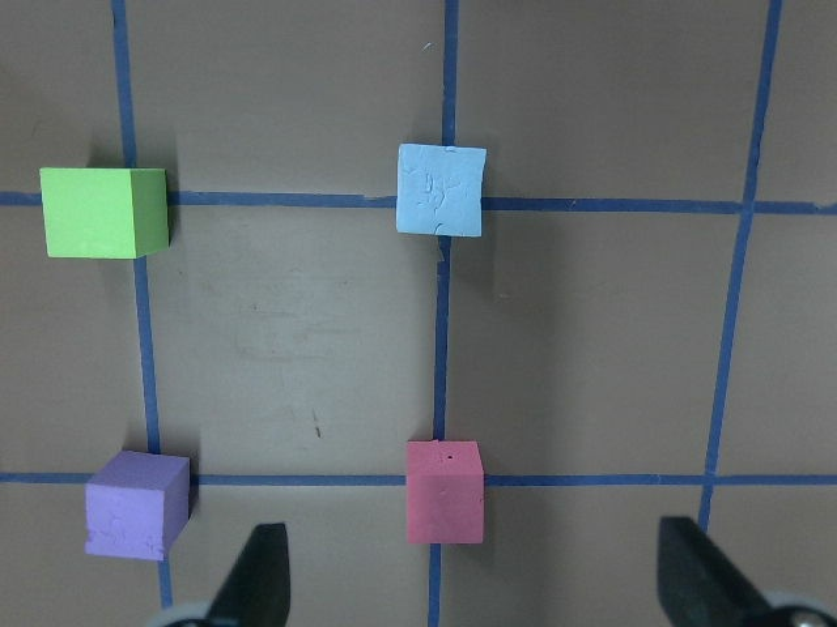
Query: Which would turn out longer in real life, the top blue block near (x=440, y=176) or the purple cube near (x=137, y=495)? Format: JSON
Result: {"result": "purple cube"}
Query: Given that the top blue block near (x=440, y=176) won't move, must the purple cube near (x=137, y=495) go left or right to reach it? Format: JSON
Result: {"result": "right"}
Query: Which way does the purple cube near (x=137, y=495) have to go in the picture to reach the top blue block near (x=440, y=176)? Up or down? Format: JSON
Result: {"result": "up"}
